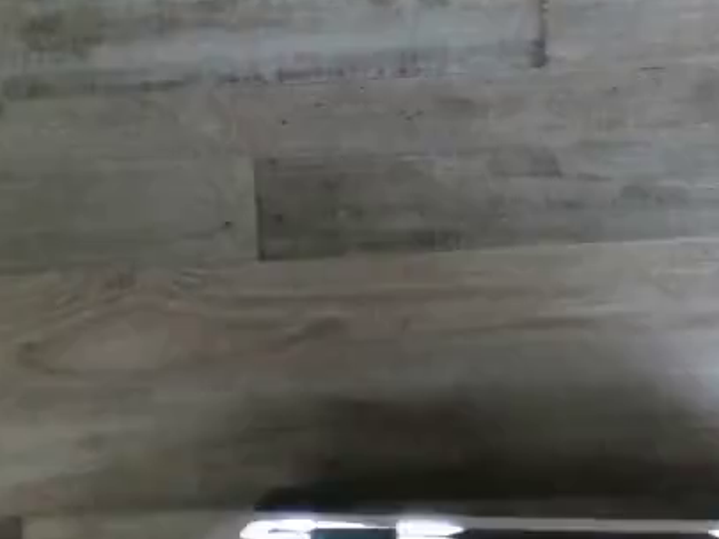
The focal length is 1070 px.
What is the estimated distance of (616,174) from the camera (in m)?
0.83

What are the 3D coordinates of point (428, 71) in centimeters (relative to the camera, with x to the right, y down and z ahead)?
(5.6, -15.9, 85.6)

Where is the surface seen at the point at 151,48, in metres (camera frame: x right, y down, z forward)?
(-0.169, -0.180, 0.886)

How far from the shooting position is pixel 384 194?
2.816 feet

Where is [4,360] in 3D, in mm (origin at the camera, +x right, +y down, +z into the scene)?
(-286, 73, 897)

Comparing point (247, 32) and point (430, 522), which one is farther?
point (247, 32)

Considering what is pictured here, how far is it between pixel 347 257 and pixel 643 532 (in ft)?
1.20

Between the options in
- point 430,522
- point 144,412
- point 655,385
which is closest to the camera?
point 430,522

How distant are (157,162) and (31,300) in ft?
0.50

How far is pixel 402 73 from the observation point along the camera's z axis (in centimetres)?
85.9

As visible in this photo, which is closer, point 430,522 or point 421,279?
point 430,522

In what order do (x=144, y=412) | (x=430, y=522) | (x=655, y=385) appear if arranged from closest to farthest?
(x=430, y=522) → (x=655, y=385) → (x=144, y=412)

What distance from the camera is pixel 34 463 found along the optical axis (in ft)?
2.93

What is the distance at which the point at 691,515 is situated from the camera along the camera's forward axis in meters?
0.82

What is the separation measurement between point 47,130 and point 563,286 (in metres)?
0.44

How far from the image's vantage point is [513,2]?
84.9cm

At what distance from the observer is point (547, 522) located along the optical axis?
60.3 cm

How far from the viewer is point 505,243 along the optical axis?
33.27 inches

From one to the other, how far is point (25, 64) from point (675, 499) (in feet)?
2.06

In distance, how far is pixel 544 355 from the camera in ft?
2.75

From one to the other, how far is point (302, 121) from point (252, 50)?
7.1cm

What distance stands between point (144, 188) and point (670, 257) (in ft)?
1.40

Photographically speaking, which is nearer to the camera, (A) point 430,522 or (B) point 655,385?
(A) point 430,522
